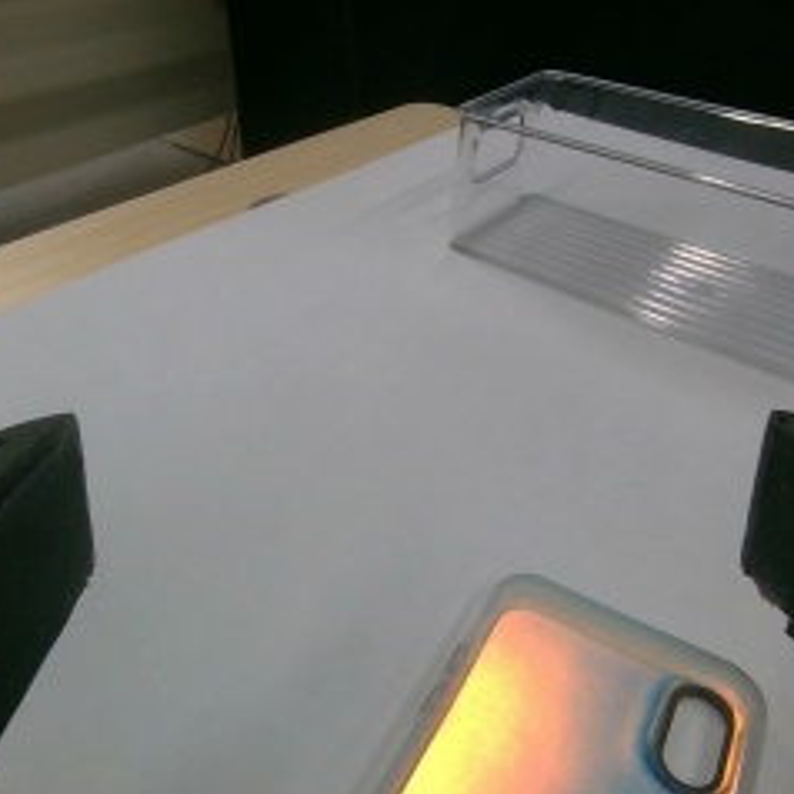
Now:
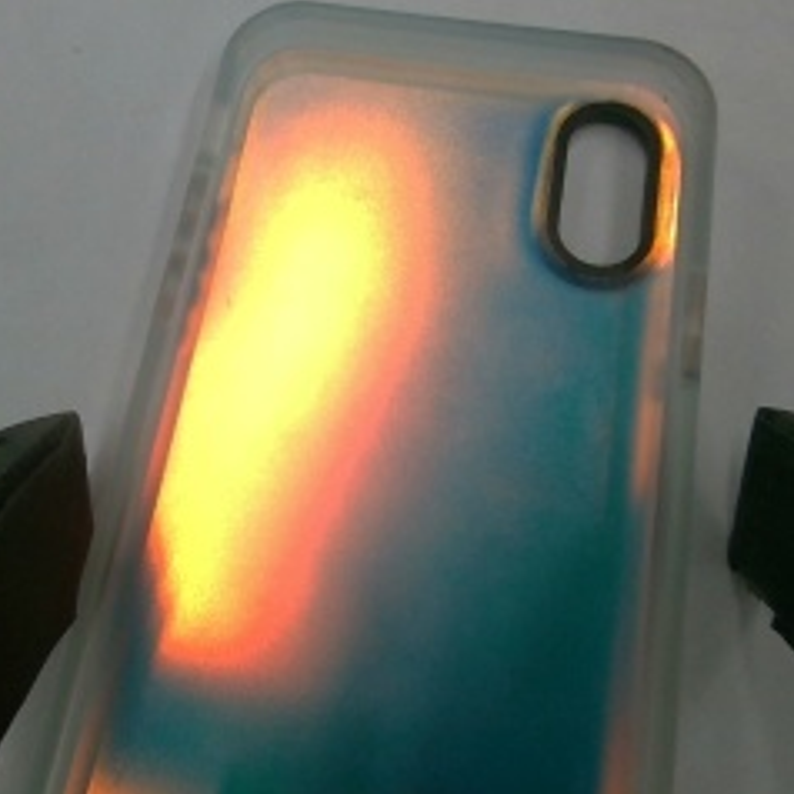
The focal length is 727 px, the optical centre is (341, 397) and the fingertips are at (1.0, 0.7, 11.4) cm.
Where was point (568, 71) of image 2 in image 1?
[682, 662]
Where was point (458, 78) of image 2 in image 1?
[618, 643]
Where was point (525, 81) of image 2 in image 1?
[655, 658]
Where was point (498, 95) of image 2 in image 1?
[639, 660]
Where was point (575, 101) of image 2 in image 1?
[684, 680]
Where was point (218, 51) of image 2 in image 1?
[487, 584]
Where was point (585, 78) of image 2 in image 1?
[692, 669]
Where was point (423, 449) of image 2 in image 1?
out of view
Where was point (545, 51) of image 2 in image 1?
[671, 646]
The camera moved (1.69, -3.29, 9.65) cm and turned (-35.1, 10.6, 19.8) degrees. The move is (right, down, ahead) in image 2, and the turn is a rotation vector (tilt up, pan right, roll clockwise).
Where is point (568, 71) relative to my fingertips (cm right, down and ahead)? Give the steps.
Same point in image 1: (682, 662)
Lens distortion: too large to triangulate
Depth by eye ~ 12.1 cm
Right of the camera = (x - centre x) * depth / focal length = (568 - 341) * 12.1 / 727 = 3.8 cm
Down from the camera = (y - centre y) * depth / focal length = (71 - 397) * 12.1 / 727 = -5.4 cm
Offset = (right, down, depth) - fingertips = (3.8, -5.4, 12.1) - (1.0, 0.7, 11.4) = (2.8, -6.1, 0.7) cm
Would the fingertips close on that exact spot? no
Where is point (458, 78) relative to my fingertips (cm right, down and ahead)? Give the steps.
Same point in image 1: (618, 643)
Lens distortion: small, but the point shifts too little to triangulate reliably
Depth by eye ~ 12.0 cm
Right of the camera = (x - centre x) * depth / focal length = (458 - 341) * 12.0 / 727 = 1.9 cm
Down from the camera = (y - centre y) * depth / focal length = (78 - 397) * 12.0 / 727 = -5.3 cm
Offset = (right, down, depth) - fingertips = (1.9, -5.3, 12.0) - (1.0, 0.7, 11.4) = (0.9, -6.0, 0.6) cm
Would the fingertips close on that exact spot? no
